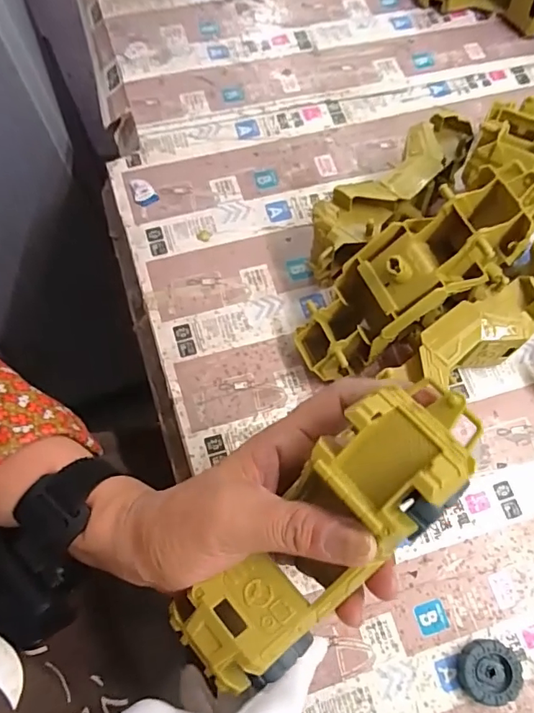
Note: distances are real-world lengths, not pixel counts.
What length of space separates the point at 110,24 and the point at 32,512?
20.82 inches

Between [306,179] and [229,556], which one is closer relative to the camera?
[229,556]

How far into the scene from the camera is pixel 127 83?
542 mm

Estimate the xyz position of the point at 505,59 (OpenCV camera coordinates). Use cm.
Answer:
(24.2, -28.2, 54.3)

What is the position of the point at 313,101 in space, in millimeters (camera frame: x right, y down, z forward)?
(48, -228, 524)

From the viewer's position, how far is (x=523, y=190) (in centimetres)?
31.4

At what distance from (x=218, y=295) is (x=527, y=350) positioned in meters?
0.25

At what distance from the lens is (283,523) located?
19.6cm

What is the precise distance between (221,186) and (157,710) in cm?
40.5

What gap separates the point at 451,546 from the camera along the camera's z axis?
316 millimetres

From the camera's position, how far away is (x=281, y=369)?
1.258 feet

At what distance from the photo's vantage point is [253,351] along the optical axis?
1.291ft

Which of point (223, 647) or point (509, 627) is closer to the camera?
point (223, 647)

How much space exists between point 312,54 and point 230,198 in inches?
7.89

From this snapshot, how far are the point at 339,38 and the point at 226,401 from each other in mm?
412

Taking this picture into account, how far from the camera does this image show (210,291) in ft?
1.38

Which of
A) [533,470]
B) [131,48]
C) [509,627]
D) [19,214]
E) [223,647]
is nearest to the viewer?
[223,647]

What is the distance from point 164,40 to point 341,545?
55.5 cm

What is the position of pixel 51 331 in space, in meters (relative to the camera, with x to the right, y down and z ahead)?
(-0.312, -0.022, 0.780)

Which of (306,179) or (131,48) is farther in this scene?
(131,48)

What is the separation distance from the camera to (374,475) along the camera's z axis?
0.20 metres

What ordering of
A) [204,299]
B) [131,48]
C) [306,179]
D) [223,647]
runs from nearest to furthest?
1. [223,647]
2. [204,299]
3. [306,179]
4. [131,48]

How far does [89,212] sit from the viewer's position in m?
0.67
